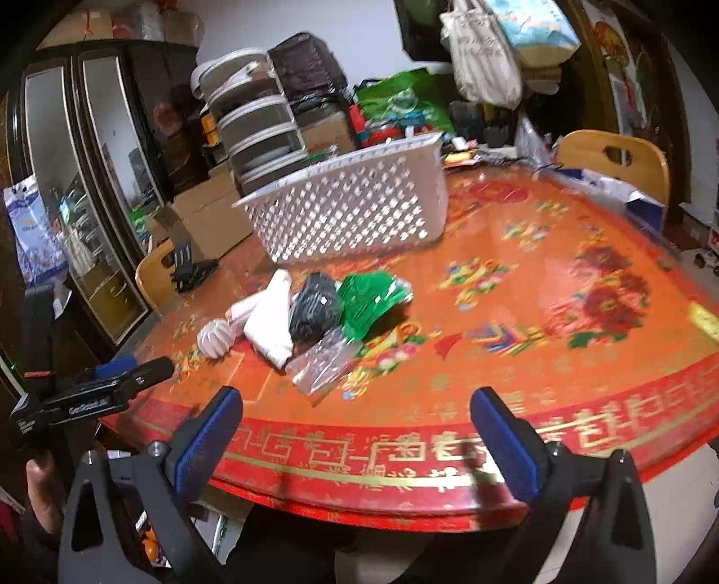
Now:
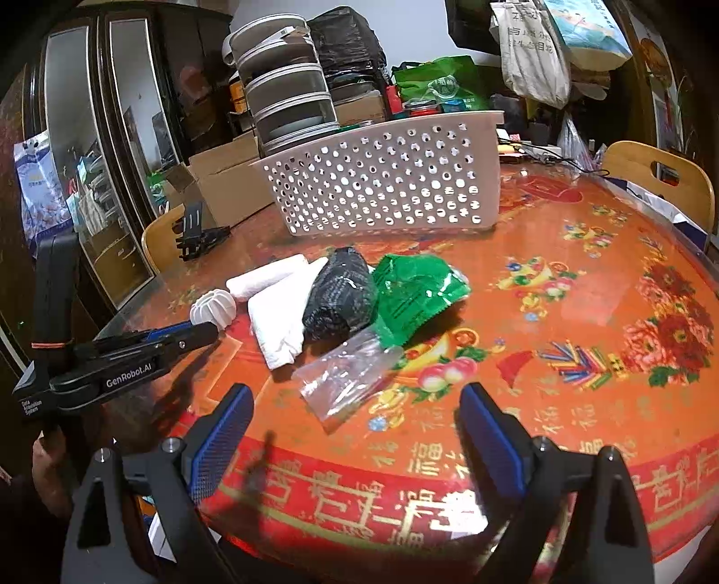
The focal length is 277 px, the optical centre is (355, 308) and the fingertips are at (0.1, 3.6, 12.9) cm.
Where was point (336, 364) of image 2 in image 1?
[315, 357]
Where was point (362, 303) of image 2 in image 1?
[332, 313]
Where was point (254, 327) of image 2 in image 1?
[252, 341]
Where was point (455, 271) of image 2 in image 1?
[399, 280]
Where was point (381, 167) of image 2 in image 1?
[340, 200]
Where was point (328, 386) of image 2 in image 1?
[311, 373]
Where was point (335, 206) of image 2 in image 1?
[307, 236]
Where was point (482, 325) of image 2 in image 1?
[424, 318]
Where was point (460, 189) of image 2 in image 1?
[406, 212]
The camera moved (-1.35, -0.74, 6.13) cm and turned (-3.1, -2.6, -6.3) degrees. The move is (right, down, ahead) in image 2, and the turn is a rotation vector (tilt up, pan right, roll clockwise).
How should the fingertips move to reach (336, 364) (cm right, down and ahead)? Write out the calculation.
Same point in image 1: (315, 357)
Lens distortion: small
Corrected for the turn = (315, 357) rotated by (3.1, 2.6, 6.3) degrees = (324, 338)
Disparity in y = 338 - 364 = -26 px
Pixels from centre = 338 - 308 = 30 px
Depth = (focal length * move down - pixels from centre * move ahead) / disparity = (277 * (-0.74) - 30 * 6.13) / (-26) = (-204.98 - 183.9) / (-26) = -388.88 / (-26) = 15.0 cm
Right of the camera = (x - centre x) * depth / focal length = (336 - 355) * 15.0 / 277 = -1.0 cm
Down from the camera = (y - centre y) * depth / focal length = (364 - 308) * 15.0 / 277 = 3.0 cm
Offset = (right, down, depth) - fingertips = (-1.0, 3.0, 15.0) - (0.1, 3.6, 12.9) = (-1.1, -0.6, 2.1) cm
Between the fingers? no
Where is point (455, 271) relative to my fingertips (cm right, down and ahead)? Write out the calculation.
Same point in image 1: (399, 280)
Lens distortion: too large to triangulate
Estimated depth ~ 16.6 cm
Right of the camera ~ 6.4 cm
Down from the camera ~ -2.4 cm
Offset = (right, down, depth) - fingertips = (6.4, -2.4, 16.6) - (0.1, 3.6, 12.9) = (6.3, -6.0, 3.7) cm
Between the fingers? no
